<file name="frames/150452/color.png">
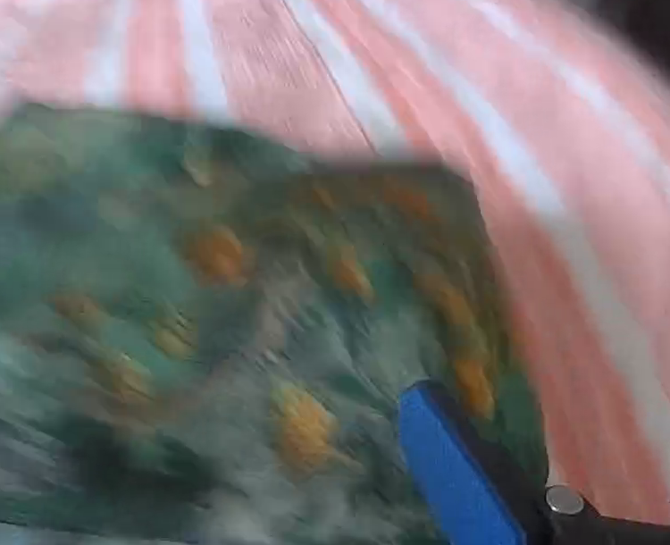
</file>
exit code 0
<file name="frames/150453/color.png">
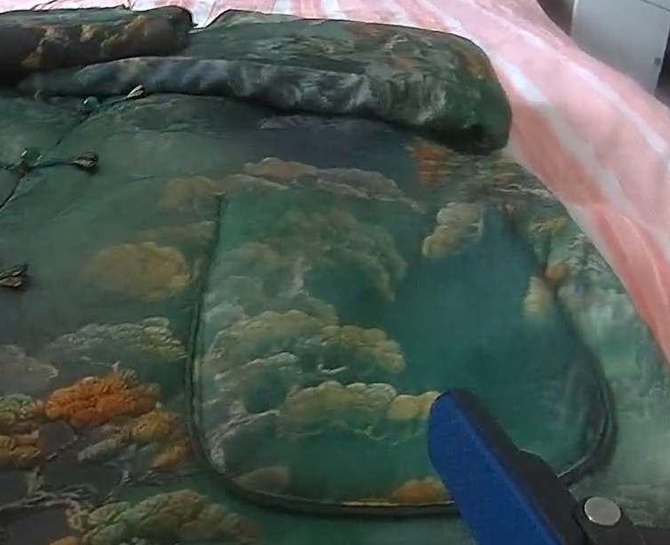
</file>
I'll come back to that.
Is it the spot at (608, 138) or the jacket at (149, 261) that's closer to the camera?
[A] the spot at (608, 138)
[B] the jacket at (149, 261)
[B]
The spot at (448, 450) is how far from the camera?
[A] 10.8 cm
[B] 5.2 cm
[A]
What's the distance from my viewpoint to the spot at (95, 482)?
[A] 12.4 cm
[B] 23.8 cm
[A]
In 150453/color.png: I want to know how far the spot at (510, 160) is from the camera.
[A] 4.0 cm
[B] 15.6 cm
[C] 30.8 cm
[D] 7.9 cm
[C]
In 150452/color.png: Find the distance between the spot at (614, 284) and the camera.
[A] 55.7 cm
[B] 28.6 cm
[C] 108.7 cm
[B]
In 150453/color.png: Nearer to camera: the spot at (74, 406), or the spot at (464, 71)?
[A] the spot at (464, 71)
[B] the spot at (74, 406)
[B]
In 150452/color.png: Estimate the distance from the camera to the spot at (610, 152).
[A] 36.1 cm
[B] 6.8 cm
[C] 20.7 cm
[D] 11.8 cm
[A]
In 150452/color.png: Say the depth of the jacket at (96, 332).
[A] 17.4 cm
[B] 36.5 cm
[A]
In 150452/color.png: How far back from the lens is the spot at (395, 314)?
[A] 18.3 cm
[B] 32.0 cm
[A]
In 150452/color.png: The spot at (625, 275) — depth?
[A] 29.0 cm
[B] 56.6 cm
[A]
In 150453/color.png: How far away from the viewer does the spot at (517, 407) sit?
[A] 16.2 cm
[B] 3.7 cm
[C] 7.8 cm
[A]
